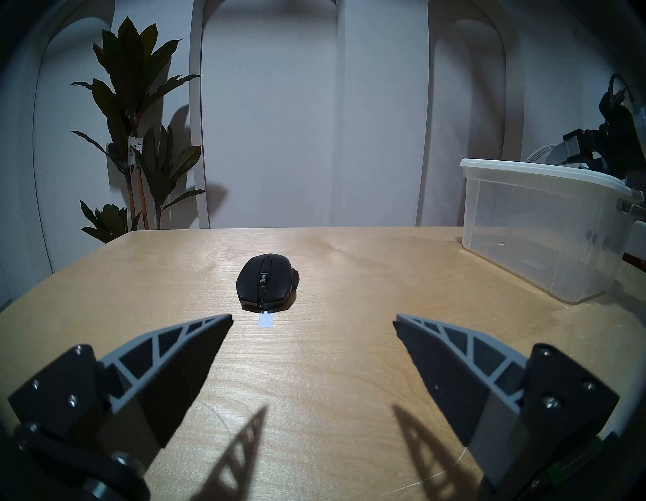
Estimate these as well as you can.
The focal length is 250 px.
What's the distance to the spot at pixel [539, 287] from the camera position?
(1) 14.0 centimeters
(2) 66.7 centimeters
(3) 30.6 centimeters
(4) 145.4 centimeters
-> 3
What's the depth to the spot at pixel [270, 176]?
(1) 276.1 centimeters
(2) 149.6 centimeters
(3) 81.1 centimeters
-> 2
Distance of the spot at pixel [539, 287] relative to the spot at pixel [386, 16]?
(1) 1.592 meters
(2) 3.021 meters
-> 1
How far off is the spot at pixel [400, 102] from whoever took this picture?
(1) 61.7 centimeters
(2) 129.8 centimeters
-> 2
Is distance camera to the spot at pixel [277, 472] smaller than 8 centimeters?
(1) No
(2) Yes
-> 1
